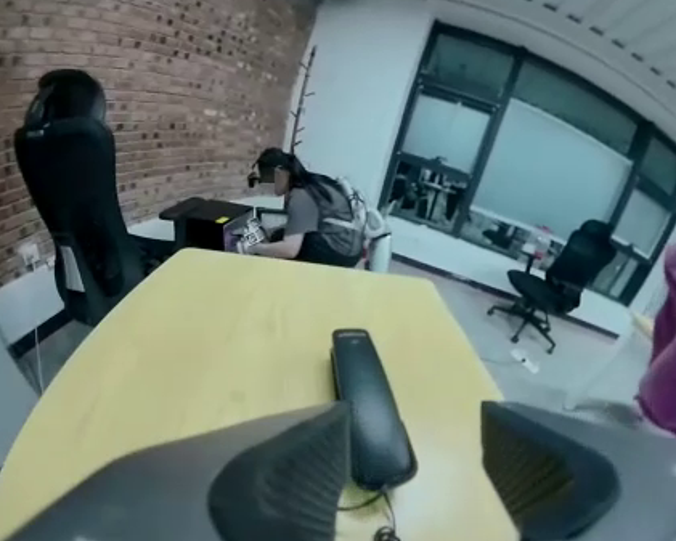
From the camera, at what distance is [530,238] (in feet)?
6.498

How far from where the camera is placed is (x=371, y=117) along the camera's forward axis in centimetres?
210.0

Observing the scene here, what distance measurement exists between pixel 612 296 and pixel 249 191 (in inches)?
173.24

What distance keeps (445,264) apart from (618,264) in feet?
7.294

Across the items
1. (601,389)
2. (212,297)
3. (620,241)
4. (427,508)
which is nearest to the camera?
(427,508)

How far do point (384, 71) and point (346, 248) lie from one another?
1845 millimetres

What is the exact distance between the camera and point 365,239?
4.443 ft

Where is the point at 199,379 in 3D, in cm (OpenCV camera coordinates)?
(-16.4, 11.9, 26.2)

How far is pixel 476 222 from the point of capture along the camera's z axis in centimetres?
226.8

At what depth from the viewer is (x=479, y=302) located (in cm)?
200.1

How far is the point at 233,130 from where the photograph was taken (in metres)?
1.883

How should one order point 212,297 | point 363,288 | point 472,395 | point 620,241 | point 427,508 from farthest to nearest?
point 620,241 → point 363,288 → point 212,297 → point 472,395 → point 427,508

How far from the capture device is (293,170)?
1271 millimetres

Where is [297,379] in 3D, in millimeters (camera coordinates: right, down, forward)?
(-52, 128, 281)

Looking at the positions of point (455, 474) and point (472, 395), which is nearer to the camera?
point (455, 474)

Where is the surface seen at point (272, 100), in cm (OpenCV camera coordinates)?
(-67.1, -153.1, 206.3)

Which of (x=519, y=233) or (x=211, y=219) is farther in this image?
(x=519, y=233)

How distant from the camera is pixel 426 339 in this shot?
37.0 centimetres

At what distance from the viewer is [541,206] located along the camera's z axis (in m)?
1.877

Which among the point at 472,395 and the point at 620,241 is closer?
the point at 472,395

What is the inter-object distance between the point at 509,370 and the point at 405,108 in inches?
98.31

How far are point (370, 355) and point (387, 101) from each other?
242.0 centimetres

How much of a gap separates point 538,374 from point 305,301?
165.3 cm
